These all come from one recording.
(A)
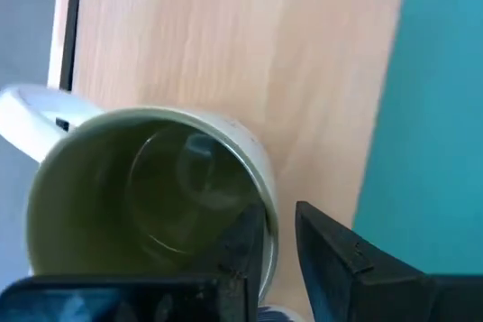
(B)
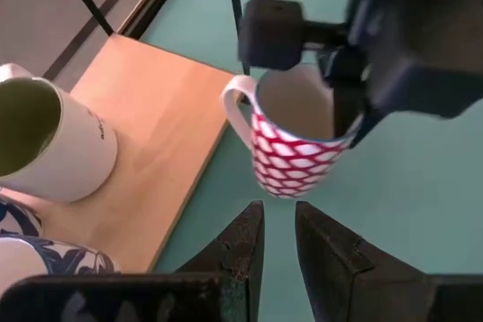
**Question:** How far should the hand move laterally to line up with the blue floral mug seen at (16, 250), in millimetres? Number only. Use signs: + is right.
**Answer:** -164

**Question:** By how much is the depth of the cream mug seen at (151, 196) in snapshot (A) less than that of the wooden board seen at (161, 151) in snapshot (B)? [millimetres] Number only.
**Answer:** 144

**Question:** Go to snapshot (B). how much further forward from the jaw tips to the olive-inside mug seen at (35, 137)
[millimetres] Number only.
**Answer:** 188

